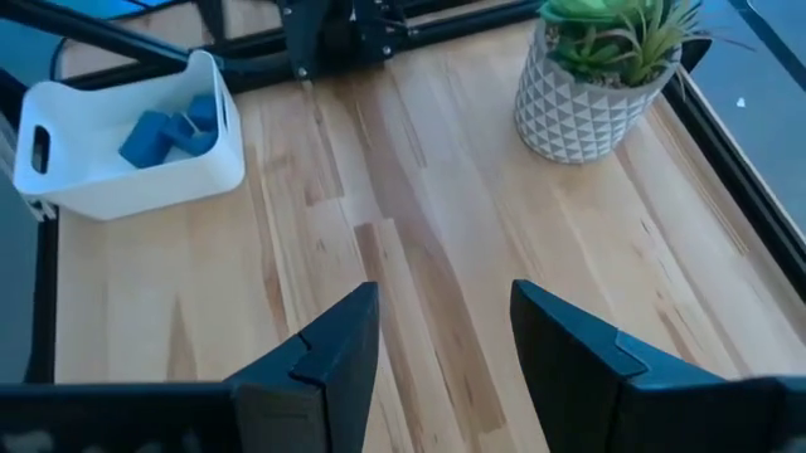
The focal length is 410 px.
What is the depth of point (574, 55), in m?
0.356
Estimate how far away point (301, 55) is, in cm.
49.6
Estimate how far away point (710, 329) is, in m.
0.397
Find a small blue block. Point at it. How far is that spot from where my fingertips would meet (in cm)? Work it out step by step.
Where the fingertips would meet: at (449, 298), depth ≈ 10.9 cm
Small blue block: at (203, 113), depth ≈ 45.9 cm
Ahead = object depth - fingertip depth = 45.9 - 10.9 = 35.0 cm
Right of the fingertips ≈ -24.4 cm
Down from the fingertips ≈ -14.8 cm
Distance = sqrt(ahead^2 + right^2 + down^2) = sqrt(35.0^2 + (-24.4)^2 + (-14.8)^2) = 45.2 cm
